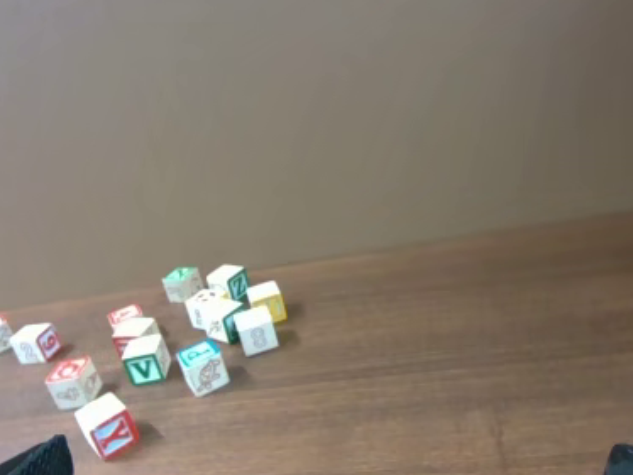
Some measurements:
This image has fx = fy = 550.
Question: which direction does the pale pretzel-marked cube at (253, 320) need to be dragged to reach the pale wooden cube at (73, 381), right or left?
Answer: left

Question: If the gripper travels 20 cm the way it's pointing, do its fingertips pass the point level with the pale wooden cube at (73, 381)?
Answer: nope

Question: Would a 20 cm advance of the gripper leave its fingertips short of the spot where they're even with the pale pretzel-marked cube at (253, 320)?
Answer: yep

